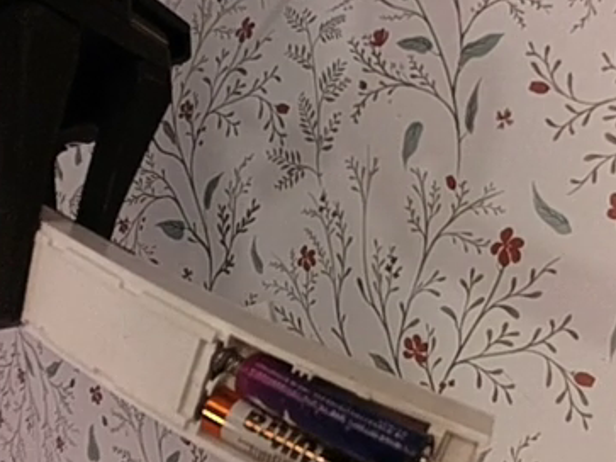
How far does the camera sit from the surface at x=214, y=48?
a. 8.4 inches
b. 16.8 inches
b
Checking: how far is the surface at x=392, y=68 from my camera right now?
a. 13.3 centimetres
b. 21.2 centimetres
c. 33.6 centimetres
c
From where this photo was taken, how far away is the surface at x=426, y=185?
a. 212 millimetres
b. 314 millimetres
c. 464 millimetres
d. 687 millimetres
b
